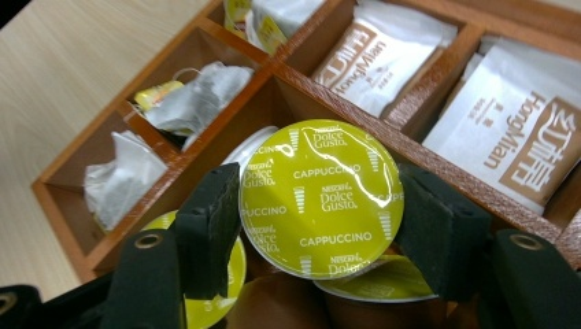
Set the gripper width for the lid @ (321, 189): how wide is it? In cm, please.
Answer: 4.5
